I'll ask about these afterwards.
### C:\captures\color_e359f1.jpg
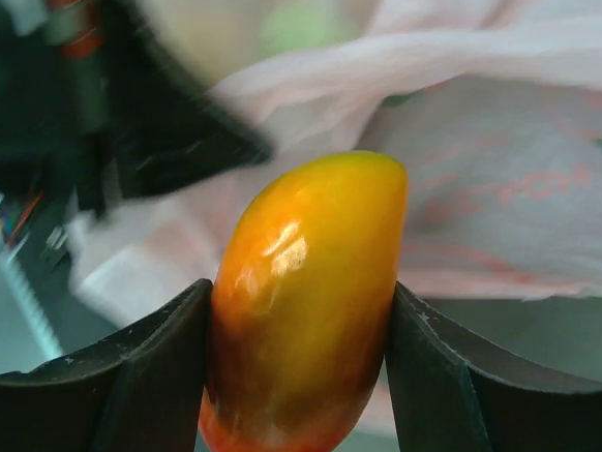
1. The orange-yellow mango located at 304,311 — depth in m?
0.109 m
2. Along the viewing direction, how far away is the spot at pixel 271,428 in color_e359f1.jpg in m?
0.116 m
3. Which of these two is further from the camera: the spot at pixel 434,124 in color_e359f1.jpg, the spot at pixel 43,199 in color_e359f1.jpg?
The spot at pixel 43,199 in color_e359f1.jpg
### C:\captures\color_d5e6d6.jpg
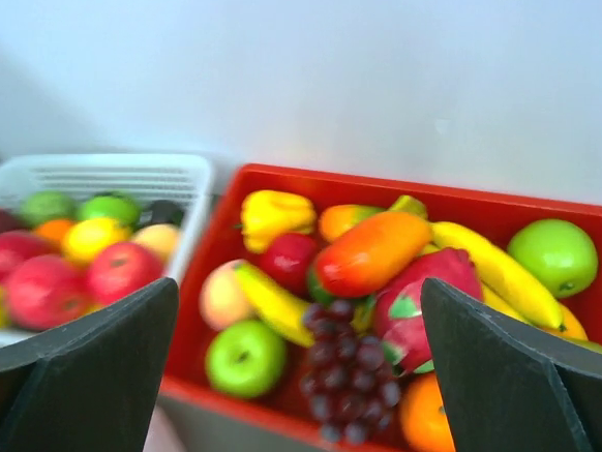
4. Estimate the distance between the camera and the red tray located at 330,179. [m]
0.490 m
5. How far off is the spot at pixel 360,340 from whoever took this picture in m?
0.325 m
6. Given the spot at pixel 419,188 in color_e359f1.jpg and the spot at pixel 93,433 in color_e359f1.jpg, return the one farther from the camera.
The spot at pixel 419,188 in color_e359f1.jpg
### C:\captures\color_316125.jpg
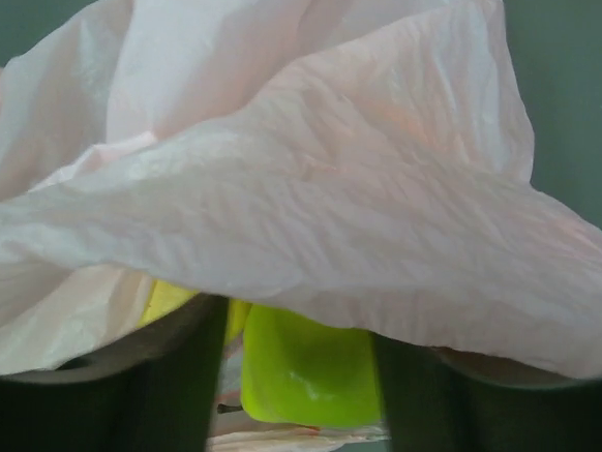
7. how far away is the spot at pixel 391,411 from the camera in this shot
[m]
0.112 m
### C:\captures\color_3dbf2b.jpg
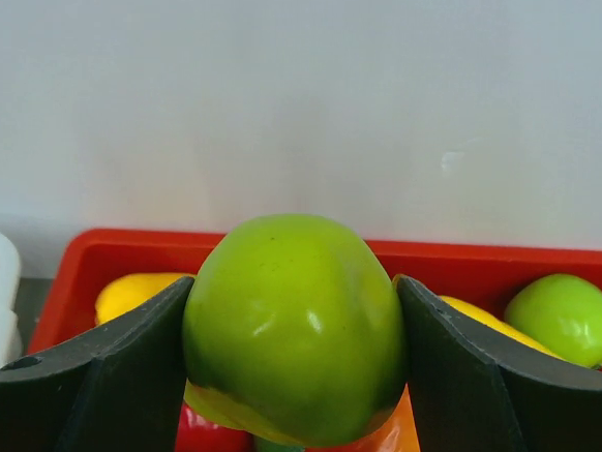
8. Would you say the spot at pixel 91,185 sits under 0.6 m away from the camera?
Yep
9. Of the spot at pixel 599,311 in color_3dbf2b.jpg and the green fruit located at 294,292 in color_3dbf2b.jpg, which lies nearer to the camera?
The green fruit located at 294,292 in color_3dbf2b.jpg
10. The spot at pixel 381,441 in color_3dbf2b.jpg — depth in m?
0.174 m
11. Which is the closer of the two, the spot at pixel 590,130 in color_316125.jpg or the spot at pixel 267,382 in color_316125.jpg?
The spot at pixel 267,382 in color_316125.jpg
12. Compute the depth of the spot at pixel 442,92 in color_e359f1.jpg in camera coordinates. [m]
0.257 m
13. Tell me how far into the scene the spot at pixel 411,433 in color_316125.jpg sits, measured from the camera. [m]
0.093 m
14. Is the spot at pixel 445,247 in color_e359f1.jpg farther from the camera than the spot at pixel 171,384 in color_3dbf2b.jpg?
Yep
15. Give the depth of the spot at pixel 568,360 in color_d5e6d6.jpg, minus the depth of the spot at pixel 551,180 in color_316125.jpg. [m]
-0.124 m
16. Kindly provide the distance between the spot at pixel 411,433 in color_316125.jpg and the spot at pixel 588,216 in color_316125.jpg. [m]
0.160 m
